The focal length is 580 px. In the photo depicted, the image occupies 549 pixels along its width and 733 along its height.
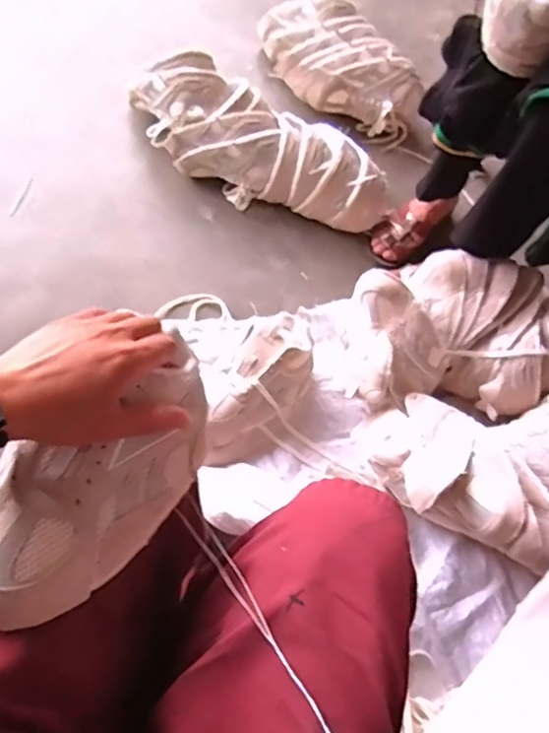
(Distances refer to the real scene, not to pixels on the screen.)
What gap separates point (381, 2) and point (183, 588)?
1511 millimetres

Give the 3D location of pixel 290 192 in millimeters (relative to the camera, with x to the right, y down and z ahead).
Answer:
(30, -321, 1078)

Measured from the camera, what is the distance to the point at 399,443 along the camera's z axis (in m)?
0.817

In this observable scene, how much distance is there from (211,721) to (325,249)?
0.856m

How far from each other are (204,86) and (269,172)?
0.194 m

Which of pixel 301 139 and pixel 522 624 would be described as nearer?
pixel 522 624

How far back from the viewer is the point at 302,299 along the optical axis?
1.057 meters

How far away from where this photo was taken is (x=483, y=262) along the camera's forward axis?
0.919 meters

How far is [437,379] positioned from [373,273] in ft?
0.640

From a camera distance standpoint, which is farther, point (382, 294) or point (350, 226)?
point (350, 226)

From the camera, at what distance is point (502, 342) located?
908mm

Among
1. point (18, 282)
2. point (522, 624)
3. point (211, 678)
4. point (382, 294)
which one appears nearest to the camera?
point (522, 624)

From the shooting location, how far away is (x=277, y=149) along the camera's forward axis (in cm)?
103.5

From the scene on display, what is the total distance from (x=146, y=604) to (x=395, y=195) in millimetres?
1060

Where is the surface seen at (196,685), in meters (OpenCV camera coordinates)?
(-0.052, 0.211, 0.386)

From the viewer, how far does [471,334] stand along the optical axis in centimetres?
89.9

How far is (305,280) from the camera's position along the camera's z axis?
3.507 ft

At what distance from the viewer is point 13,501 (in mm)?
409

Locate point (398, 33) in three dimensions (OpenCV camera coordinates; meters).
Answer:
(0.296, -0.792, 1.386)

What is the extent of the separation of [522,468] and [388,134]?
0.778 m

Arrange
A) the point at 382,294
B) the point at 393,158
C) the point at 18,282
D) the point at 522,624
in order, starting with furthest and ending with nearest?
the point at 393,158 → the point at 18,282 → the point at 382,294 → the point at 522,624

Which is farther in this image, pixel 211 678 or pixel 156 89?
pixel 156 89

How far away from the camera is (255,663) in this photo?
379 mm
